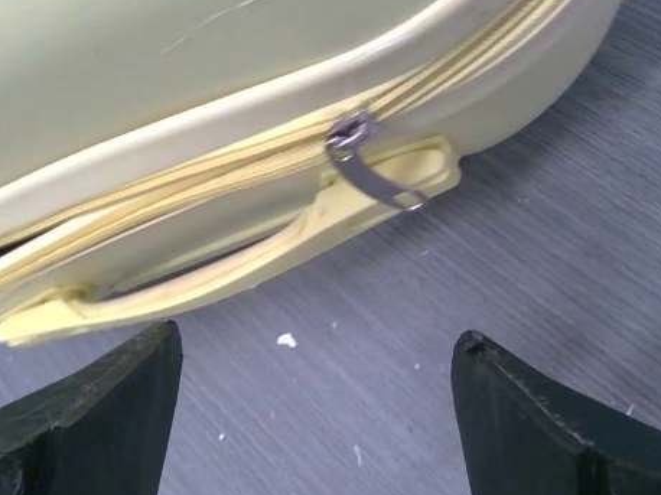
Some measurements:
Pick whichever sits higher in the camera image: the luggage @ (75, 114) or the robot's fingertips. In the camera image, the luggage @ (75, 114) appears higher than the robot's fingertips.
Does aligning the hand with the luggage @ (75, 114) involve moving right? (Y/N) N
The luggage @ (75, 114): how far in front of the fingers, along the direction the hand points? Around 0.055 m forward.
